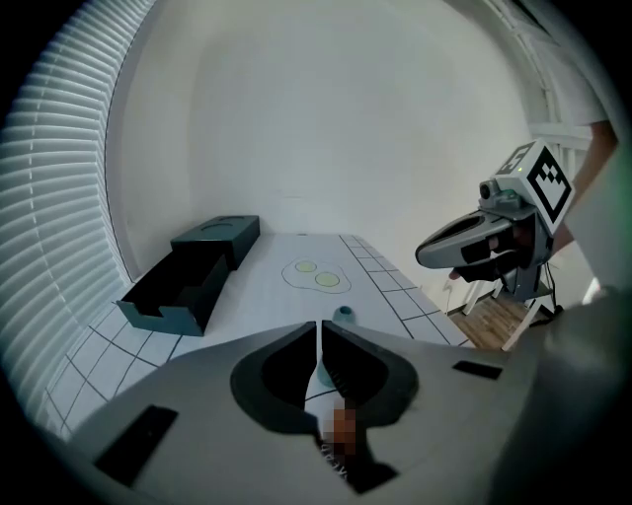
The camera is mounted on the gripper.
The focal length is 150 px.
<question>Which is further into the scene, the point at <423, 287> or the point at <333, 129>?</question>
<answer>point at <423, 287></answer>
<question>Please verify whether the lens is less than 30 cm from the point at <338, 131>. (yes/no)</question>
<answer>No</answer>
<question>How far from the camera would you say the point at <241, 187> is in centimeters? Number only.</question>
<answer>42.1</answer>
<question>What is the distance between the camera and the point at <276, 298> in centimeters? Number only.</question>
<answer>22.4</answer>
<question>camera to the point at <249, 150> distance pls
(in centimeters) Number only.</question>
<answer>38.1</answer>
